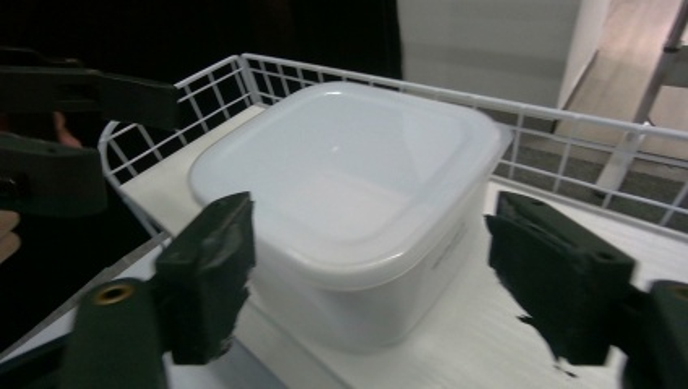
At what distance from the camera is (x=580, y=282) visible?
2.66 inches

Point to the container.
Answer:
[344, 201]

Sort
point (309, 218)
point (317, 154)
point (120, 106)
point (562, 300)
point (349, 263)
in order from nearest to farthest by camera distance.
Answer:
point (562, 300) → point (349, 263) → point (309, 218) → point (317, 154) → point (120, 106)

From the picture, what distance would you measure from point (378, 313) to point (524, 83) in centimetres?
168.7

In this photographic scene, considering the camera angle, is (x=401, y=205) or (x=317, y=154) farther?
(x=317, y=154)

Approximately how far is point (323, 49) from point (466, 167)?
1.463 m

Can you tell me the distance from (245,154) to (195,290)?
11.5 cm

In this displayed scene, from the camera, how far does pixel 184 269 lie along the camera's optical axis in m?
0.065

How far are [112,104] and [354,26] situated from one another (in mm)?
1540

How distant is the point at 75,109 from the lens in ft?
0.592

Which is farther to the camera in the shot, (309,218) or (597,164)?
(597,164)

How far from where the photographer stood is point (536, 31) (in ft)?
4.562

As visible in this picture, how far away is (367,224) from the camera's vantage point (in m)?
0.127

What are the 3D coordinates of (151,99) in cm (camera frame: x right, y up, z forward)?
(-10.5, 5.2, 19.2)

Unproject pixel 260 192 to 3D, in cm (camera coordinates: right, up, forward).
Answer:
(-3.5, 0.1, 15.0)

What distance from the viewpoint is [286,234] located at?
0.128 m

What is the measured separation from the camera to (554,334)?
7.8cm

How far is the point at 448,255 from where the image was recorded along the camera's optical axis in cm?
15.7
